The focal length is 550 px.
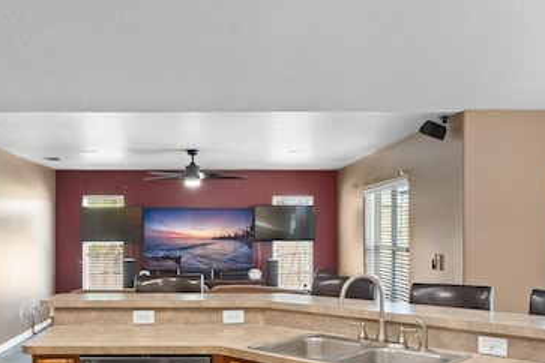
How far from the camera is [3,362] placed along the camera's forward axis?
5.74 metres

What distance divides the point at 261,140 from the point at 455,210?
229 cm

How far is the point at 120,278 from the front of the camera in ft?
28.6

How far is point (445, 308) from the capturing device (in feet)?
9.46

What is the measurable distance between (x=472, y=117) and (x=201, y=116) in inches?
84.8

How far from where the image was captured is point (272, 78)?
3.95 m

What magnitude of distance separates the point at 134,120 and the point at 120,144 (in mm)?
1375

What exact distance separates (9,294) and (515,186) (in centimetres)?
572

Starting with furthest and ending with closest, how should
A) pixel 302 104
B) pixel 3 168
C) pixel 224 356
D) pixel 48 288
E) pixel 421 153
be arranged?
pixel 48 288 → pixel 3 168 → pixel 421 153 → pixel 302 104 → pixel 224 356

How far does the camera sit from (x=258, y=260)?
8.89 m

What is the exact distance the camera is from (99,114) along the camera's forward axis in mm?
4476

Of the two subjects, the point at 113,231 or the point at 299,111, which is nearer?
the point at 299,111

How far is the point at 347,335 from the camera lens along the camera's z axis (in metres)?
2.76

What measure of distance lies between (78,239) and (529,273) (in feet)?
21.9

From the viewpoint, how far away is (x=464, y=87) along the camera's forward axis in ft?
13.6

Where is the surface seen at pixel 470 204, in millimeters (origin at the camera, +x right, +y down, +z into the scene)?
(1525, 192, 4426)

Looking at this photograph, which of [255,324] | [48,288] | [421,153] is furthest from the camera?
[48,288]

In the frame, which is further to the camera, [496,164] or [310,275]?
[310,275]

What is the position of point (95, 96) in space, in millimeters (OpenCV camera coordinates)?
(-1310, -622, 4032)

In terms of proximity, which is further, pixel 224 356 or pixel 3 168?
pixel 3 168

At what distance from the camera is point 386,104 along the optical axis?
14.2ft

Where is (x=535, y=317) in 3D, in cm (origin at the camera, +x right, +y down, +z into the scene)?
(119, 63, 258)

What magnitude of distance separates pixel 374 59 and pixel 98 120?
245cm
